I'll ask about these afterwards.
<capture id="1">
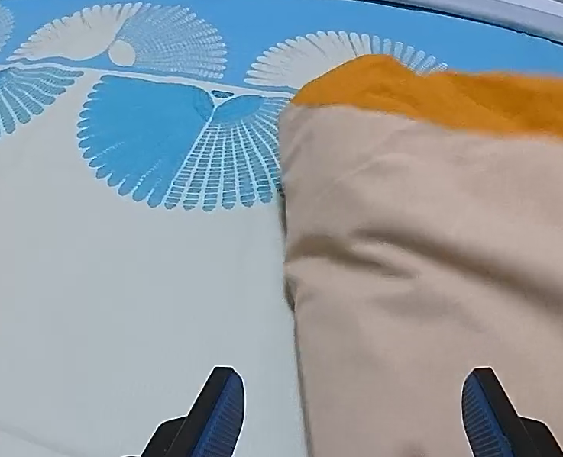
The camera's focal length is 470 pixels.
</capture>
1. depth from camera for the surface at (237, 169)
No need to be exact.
37 centimeters.
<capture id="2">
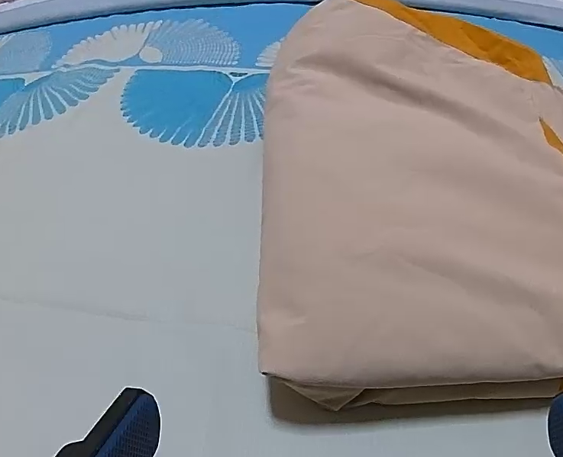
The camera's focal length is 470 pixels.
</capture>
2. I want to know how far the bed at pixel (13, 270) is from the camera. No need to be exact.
32 centimeters.
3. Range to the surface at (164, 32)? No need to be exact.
62 centimeters.
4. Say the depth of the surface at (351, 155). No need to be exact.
29 centimeters.
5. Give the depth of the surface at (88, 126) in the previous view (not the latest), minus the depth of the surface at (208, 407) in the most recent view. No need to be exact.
14 centimeters.
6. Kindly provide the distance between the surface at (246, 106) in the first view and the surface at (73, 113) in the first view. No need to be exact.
16 centimeters.
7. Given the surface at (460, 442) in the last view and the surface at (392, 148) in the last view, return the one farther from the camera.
The surface at (392, 148) in the last view.
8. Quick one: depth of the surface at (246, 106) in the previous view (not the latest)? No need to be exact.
42 centimeters.
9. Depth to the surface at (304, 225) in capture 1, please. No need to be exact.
26 centimeters.
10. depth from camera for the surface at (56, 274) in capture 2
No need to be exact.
32 centimeters.
